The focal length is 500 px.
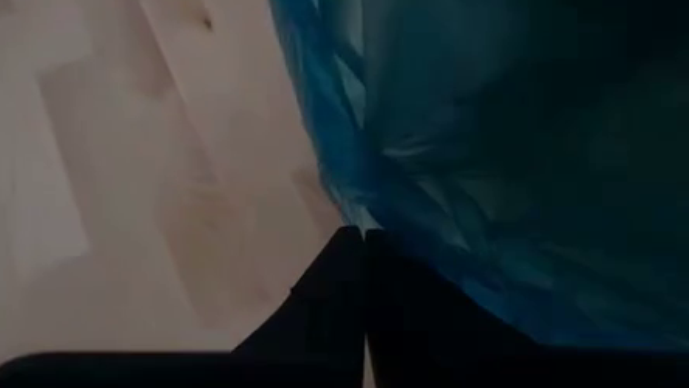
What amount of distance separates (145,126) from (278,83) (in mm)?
94

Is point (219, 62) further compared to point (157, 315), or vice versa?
point (219, 62)

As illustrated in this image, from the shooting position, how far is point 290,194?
12.37 inches

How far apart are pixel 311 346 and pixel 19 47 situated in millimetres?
378

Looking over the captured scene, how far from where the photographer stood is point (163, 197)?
308 millimetres

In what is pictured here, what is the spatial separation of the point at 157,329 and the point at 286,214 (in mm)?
99

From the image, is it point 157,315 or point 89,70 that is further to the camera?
point 89,70

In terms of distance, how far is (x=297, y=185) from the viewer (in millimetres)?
316

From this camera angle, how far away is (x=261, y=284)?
0.294 m

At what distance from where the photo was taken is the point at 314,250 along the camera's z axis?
0.304 m

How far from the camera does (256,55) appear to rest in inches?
13.63

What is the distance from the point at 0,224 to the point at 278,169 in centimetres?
17.4

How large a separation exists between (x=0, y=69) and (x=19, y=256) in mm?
139

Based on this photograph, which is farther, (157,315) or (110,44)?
(110,44)

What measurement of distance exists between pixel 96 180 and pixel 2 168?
2.50 inches

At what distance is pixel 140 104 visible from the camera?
328 millimetres

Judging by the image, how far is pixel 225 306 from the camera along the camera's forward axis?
11.37 inches

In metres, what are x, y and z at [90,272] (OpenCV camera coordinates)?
(-0.150, 0.046, 0.290)

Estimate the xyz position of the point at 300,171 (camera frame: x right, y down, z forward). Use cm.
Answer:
(-2.9, -1.4, 32.0)

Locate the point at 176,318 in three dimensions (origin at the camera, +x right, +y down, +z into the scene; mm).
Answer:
(-96, 71, 285)

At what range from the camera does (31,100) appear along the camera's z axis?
0.323 meters
